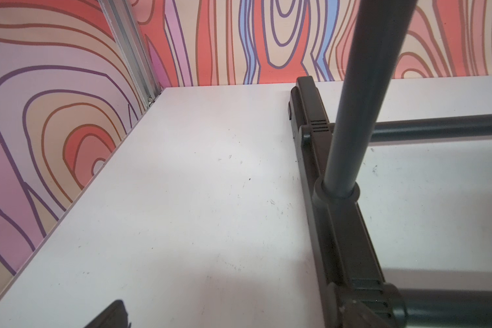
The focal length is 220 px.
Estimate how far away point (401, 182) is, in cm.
21.7
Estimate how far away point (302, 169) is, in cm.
22.7
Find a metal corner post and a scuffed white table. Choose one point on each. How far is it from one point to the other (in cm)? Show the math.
Metal corner post: pixel (131, 47), depth ≈ 40.0 cm
Scuffed white table: pixel (188, 199), depth ≈ 24.0 cm
Difference across the image ≈ 28.8 cm
Depth difference = 40.0 - 24.0 = 16.0 cm
Straight-line distance = √(difference across the image² + depth difference²) = √(28.8² + 16.0²) = 32.9 cm
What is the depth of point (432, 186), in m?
0.21
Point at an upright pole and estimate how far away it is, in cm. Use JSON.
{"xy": [359, 97], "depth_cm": 10.9}
